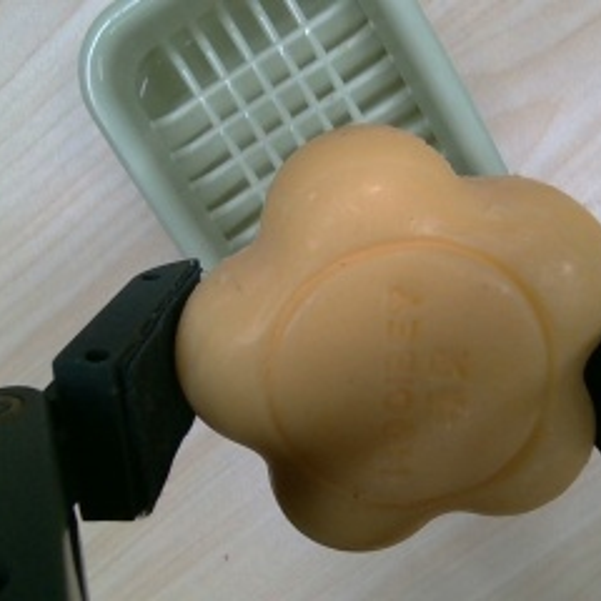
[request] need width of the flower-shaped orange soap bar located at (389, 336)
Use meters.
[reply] 0.065 meters
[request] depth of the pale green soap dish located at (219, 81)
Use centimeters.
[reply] 15.4 centimeters
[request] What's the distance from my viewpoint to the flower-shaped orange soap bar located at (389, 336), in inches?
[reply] 2.9 inches
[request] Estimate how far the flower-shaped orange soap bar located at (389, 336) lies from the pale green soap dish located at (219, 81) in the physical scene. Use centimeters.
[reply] 11.3 centimeters
